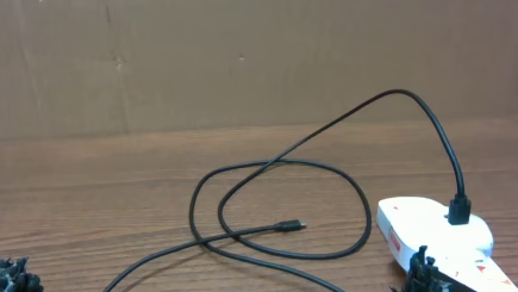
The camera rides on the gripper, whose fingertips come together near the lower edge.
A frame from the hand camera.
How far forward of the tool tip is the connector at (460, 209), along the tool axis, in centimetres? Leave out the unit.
17.2
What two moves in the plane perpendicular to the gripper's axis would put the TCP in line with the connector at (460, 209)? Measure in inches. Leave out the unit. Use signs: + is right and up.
+7.2, -3.8
